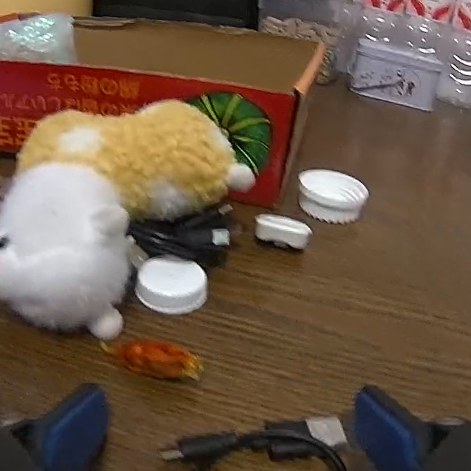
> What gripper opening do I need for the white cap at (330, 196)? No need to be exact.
4 cm
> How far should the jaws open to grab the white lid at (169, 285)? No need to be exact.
3 cm
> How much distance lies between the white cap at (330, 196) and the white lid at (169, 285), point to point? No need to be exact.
12 cm
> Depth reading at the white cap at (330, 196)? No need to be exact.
29 cm
